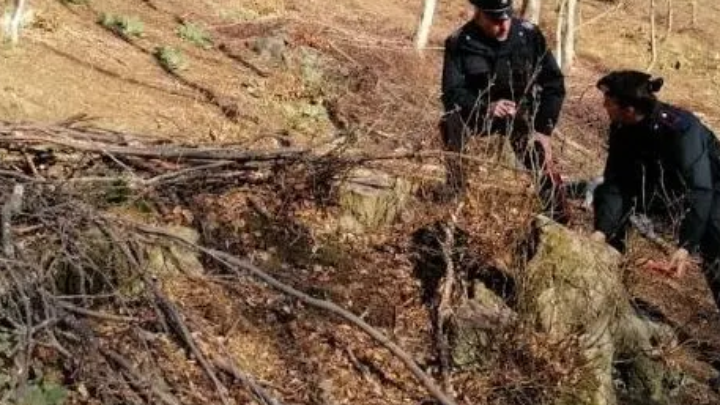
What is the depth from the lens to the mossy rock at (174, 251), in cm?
443.6
